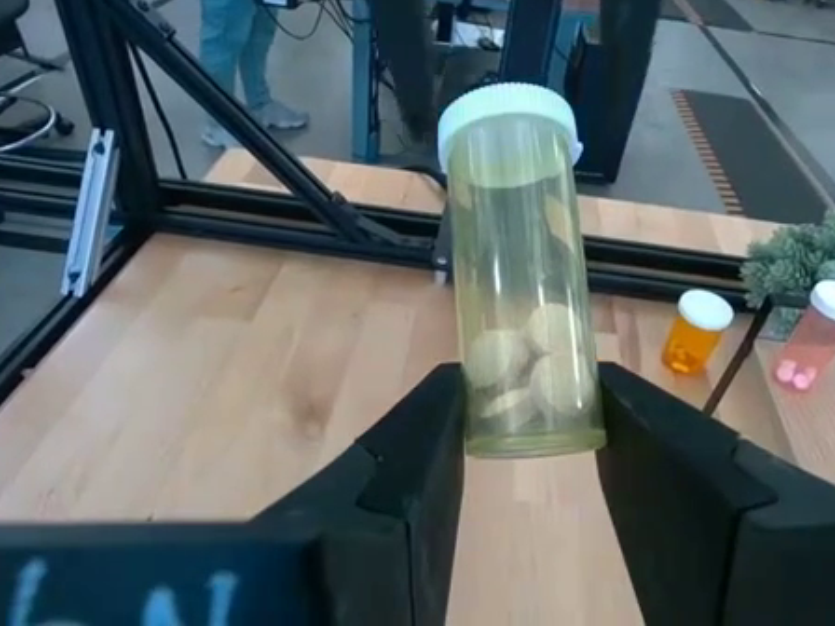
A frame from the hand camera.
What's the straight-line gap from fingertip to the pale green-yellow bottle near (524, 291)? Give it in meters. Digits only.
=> 0.020
